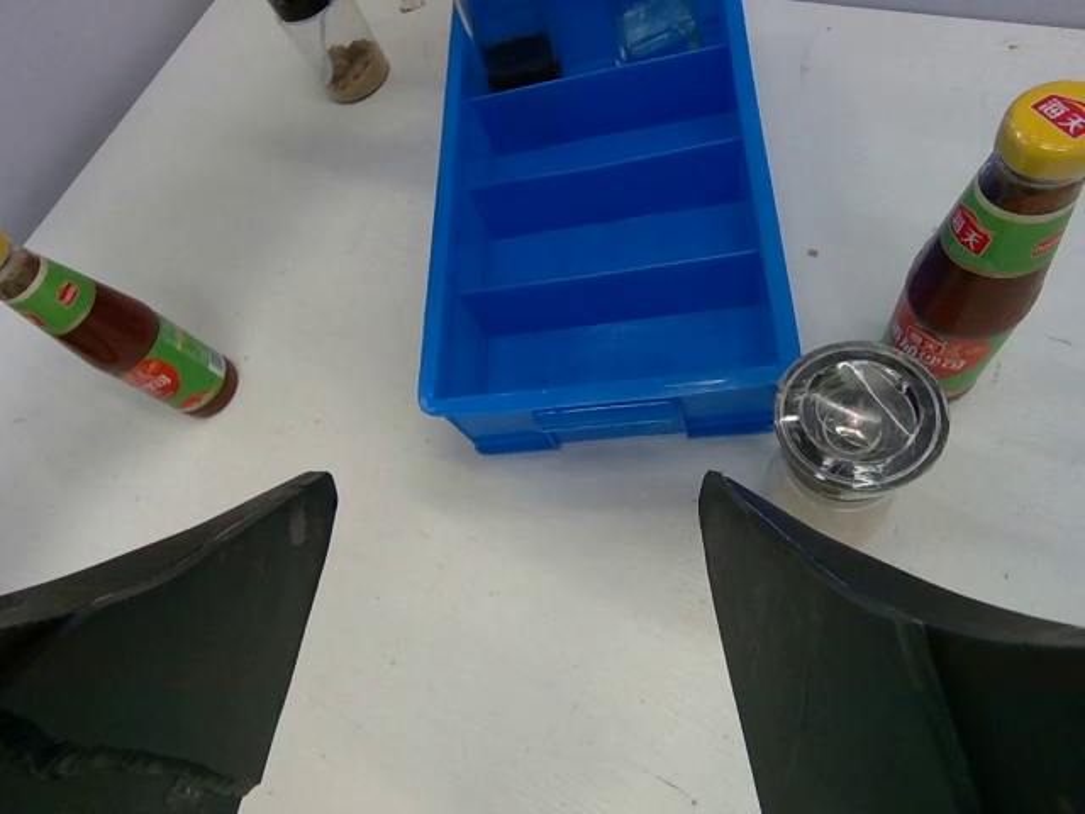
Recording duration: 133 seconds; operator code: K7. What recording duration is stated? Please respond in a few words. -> 133 seconds
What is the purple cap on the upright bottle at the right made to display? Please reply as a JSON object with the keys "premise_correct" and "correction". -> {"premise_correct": false, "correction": "The cap on the upright bottle at the right is yellow, not purple, and it bears a red label with white characters."}
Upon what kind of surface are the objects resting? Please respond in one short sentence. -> The objects are resting on a white, slightly marked tabletop.
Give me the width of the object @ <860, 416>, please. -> 2.5 inches
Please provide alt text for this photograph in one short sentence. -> A robotic gripper faces a blue divided tray with sauce bottles and clear containers around it.
